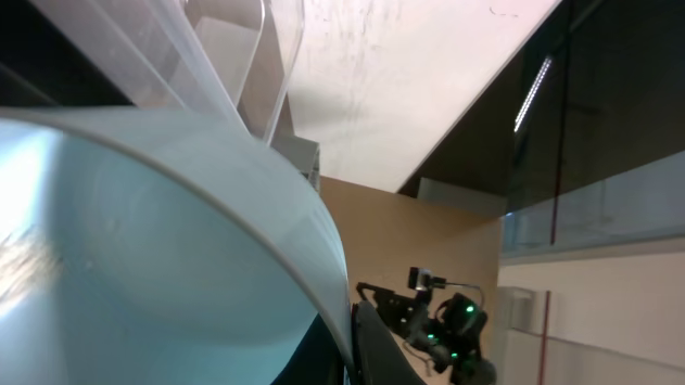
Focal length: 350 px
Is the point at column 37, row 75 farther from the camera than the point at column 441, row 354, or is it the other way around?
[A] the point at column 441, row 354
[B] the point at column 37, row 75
A
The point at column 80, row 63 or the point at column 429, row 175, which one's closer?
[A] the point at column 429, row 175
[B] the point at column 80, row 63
B
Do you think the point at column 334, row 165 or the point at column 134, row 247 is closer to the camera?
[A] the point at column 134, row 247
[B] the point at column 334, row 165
A
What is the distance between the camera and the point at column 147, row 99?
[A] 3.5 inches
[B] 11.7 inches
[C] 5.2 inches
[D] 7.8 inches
D
